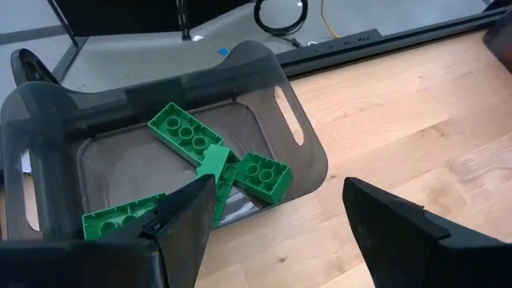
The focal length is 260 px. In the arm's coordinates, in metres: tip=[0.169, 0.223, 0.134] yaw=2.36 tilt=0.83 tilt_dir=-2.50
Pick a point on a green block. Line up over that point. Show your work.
Green block: at (180, 131)
Where the gripper would land: (245, 239)
Error right in the picture ≈ -0.066 m
Error up in the picture ≈ 0.088 m
Picture right, in the arm's axes = (cos(yaw), sin(yaw)) = (cos(2.36), sin(2.36)) = (-0.710, 0.704)
Picture up, in the arm's axes = (-sin(yaw), cos(yaw)) = (-0.704, -0.710)
Move = error right * picture right + error up * picture up = -0.066 * (-0.710, 0.704) + 0.088 * (-0.704, -0.710) = (-0.015, -0.109) m
Target = tip + move = (0.169, 0.223) + (-0.015, -0.109) = (0.154, 0.114) m
Length of the move = sqrt((-0.015)^2 + (-0.109)^2) = 0.110 m
Lined up before the move (within 0.02 m)? 0.110 >= 0.02, so no
